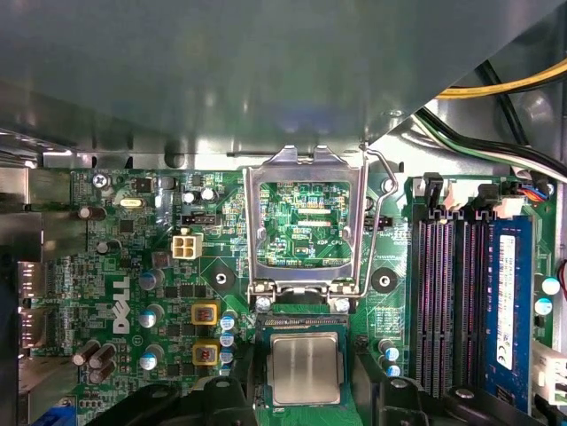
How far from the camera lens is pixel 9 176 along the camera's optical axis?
0.132m

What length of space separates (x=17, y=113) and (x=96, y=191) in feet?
0.211

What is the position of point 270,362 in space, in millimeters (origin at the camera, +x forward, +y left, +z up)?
(155, 6, -65)

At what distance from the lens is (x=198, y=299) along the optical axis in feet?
0.532

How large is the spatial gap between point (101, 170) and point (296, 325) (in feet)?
0.376

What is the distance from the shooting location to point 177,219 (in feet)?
0.530

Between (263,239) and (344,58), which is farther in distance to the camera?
(263,239)

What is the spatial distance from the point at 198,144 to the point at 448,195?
10.7 cm

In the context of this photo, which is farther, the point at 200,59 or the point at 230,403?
the point at 230,403

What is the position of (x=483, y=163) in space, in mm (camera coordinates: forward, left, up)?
(168, -97, 26)

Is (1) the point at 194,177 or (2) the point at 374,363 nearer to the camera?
(2) the point at 374,363

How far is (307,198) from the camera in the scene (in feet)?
0.532

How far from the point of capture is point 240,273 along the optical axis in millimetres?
162

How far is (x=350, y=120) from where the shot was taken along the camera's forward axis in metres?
0.102

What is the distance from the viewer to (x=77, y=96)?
0.276ft

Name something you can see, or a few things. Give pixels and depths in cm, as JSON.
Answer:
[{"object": "motherboard", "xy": [133, 267], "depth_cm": 16.2}, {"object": "cpu", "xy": [303, 367], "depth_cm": 15.4}, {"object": "socket", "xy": [301, 322], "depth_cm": 15.8}]

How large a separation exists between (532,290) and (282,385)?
4.27 inches

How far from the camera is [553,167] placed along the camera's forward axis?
0.153 m
